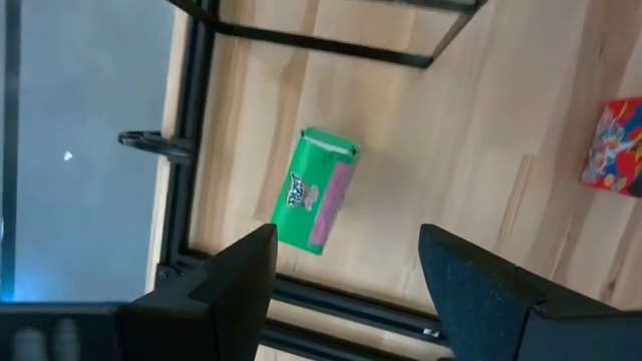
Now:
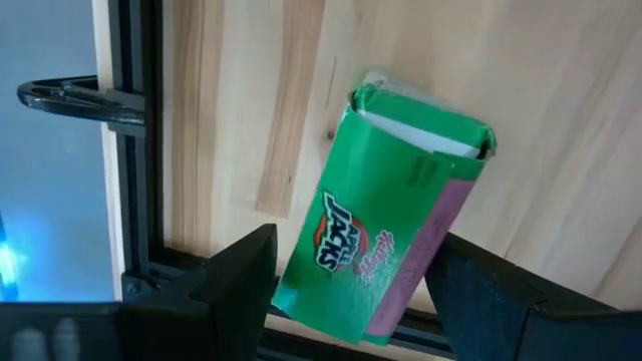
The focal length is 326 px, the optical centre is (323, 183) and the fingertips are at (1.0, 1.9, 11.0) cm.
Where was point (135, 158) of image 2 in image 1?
[179, 180]
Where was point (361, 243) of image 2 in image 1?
[304, 191]
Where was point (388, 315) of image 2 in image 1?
[319, 230]
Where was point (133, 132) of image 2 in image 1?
[181, 162]
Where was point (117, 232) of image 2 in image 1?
[157, 232]
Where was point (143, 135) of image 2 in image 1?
[188, 164]
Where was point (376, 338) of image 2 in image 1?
[315, 245]
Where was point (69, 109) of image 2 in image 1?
[146, 146]
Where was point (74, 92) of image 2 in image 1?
[149, 138]
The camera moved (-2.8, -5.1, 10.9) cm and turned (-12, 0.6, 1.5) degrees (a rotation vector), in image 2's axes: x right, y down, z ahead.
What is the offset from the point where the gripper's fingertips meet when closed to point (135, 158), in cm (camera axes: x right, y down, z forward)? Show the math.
Match in image 1: (179, 180)
Lens distortion: small
Corrected for the turn = (179, 180) rotated by (12, -0.6, -1.5) degrees = (171, 114)
Disparity in y = 114 - 158 = -44 px
Pixels from centre = 114 - 183 = -69 px
Depth = (focal length * move down - pixels from centre * move ahead) / disparity = (326 * (-5.1) - (-69) * 10.9) / (-44) = (-1662.6 - (-752.1)) / (-44) = -910.5 / (-44) = 20.7 cm
Right of the camera = (x - centre x) * depth / focal length = (135 - 323) * 20.7 / 326 = -11.9 cm
Down from the camera = (y - centre y) * depth / focal length = (158 - 183) * 20.7 / 326 = -1.6 cm
Offset = (right, down, depth) - fingertips = (-11.9, -1.6, 20.7) - (1.0, 1.9, 11.0) = (-12.9, -3.5, 9.7) cm
Between the fingers? no
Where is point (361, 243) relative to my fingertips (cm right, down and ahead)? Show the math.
Match in image 1: (304, 191)
Lens distortion: small
Corrected for the turn = (304, 191) rotated by (12, -0.6, -1.5) degrees = (300, 123)
Disparity in y = 123 - 243 = -120 px
Pixels from centre = 123 - 183 = -60 px
Depth = (focal length * move down - pixels from centre * move ahead) / disparity = (326 * (-5.1) - (-60) * 10.9) / (-120) = (-1662.6 - (-654)) / (-120) = -1008.6 / (-120) = 8.4 cm
Right of the camera = (x - centre x) * depth / focal length = (361 - 323) * 8.4 / 326 = 1.0 cm
Down from the camera = (y - centre y) * depth / focal length = (243 - 183) * 8.4 / 326 = 1.5 cm
Offset = (right, down, depth) - fingertips = (1.0, 1.5, 8.4) - (1.0, 1.9, 11.0) = (0.0, -0.4, -2.6) cm
Between the fingers? maybe
